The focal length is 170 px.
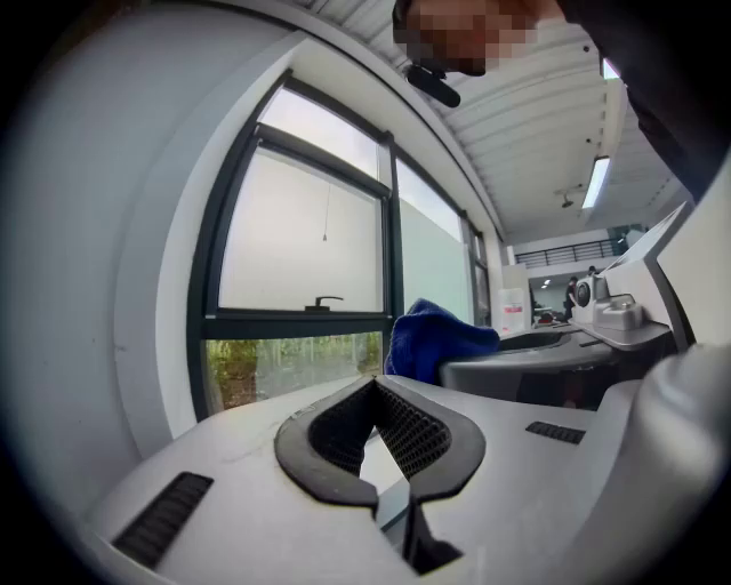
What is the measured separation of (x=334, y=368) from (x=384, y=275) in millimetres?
581

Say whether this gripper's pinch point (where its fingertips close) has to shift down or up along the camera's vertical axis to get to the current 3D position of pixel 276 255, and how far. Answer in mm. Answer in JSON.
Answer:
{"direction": "up", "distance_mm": 201}

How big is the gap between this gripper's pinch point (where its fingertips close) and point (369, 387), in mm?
18

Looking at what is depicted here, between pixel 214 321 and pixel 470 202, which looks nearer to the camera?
pixel 214 321

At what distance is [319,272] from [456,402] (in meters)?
0.779

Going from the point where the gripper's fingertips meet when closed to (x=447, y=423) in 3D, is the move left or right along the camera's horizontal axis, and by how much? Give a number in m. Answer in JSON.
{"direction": "right", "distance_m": 0.022}

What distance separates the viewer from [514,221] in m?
2.380

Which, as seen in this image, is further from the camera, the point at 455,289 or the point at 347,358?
the point at 455,289

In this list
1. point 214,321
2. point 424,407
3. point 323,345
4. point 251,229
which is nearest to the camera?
point 424,407

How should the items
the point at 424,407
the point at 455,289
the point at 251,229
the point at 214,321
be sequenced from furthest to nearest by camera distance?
the point at 455,289 > the point at 251,229 > the point at 214,321 > the point at 424,407

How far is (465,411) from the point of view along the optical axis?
0.061 meters

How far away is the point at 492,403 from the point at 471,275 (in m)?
2.513

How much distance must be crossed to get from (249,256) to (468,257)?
8.079 feet

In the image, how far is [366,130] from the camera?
0.987 meters

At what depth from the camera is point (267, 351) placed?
643mm

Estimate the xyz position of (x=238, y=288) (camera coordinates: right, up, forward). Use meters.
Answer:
(-0.498, 0.010, 0.545)

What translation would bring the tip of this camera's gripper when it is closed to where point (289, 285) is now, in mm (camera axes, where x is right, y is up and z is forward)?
(-356, 79, 571)

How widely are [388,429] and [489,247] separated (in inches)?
137.63

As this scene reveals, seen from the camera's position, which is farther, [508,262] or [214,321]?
[508,262]

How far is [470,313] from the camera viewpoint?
2141 millimetres

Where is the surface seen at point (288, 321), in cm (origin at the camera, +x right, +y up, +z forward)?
(-32.3, -11.7, 61.7)

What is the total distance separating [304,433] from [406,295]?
118.1 cm

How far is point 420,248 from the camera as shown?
140.2 cm

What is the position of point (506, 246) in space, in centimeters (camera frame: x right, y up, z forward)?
(266.1, 89.5, 287.1)

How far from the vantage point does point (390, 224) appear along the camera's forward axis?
1024 mm

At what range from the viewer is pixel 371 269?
1.003m

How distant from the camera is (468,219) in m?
2.365
